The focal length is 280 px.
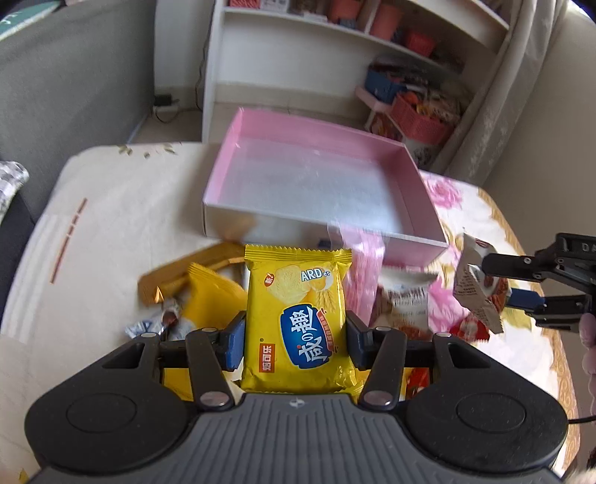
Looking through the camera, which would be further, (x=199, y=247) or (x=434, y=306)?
(x=434, y=306)

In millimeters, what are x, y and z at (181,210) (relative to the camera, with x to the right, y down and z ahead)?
(-116, -41, 261)

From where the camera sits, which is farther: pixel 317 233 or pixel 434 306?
pixel 434 306

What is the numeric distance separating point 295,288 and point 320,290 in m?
0.013

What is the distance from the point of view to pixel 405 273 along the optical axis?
232 mm

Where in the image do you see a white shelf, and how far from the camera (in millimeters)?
(335, 48), 885 millimeters

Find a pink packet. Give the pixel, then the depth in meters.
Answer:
(363, 268), 0.208 meters

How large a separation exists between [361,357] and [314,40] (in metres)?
1.149

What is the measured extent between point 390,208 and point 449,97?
80.0cm

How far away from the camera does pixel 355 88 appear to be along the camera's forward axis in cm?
105.2

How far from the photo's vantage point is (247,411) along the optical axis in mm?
55

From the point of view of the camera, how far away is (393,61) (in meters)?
0.893

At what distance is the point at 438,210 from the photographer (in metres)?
0.371

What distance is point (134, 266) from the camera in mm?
215

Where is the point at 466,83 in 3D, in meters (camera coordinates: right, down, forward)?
(0.681, -0.671, 0.789)

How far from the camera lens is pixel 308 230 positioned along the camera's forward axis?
23.9cm

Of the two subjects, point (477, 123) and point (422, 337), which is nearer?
point (422, 337)

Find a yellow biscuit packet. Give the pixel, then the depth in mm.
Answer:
[295,317], 126 mm

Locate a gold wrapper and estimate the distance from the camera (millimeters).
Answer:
[182,272], 209 millimeters

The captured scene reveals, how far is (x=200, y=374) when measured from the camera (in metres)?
0.069

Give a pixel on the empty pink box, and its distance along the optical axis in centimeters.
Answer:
[317, 178], 33.6 centimeters

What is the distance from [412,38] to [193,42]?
796mm
